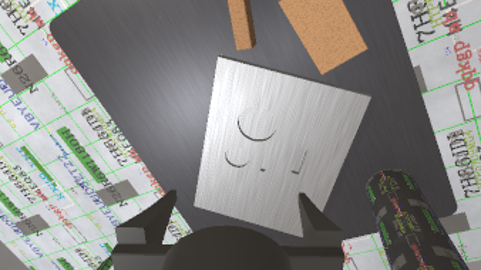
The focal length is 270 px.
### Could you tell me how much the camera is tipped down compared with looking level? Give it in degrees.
59

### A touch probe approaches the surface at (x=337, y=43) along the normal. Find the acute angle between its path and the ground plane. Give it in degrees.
90

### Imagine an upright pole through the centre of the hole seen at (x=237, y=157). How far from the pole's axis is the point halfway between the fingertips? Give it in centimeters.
7

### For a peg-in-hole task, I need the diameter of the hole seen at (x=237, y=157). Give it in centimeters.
3

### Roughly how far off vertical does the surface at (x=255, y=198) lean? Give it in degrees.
90

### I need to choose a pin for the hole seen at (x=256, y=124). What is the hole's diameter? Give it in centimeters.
4

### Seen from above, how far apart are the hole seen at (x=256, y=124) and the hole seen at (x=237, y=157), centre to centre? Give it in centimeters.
5

